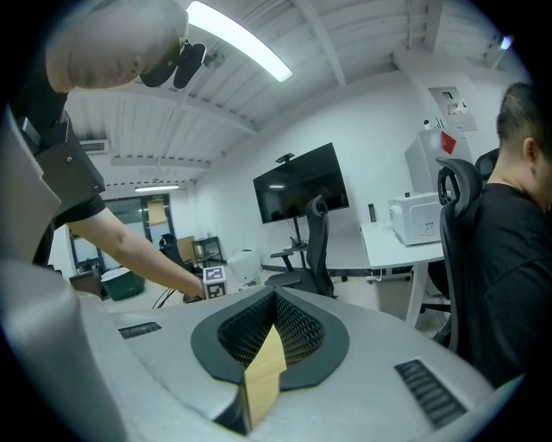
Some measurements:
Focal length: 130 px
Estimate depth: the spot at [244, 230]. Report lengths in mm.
3904 mm
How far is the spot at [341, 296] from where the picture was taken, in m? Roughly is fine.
1.83 m
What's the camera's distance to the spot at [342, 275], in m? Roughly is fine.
2.36 m
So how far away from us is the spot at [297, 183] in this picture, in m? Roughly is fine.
2.10 m
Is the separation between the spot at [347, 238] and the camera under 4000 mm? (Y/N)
Y
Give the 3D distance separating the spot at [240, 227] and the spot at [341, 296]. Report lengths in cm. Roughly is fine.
323 cm
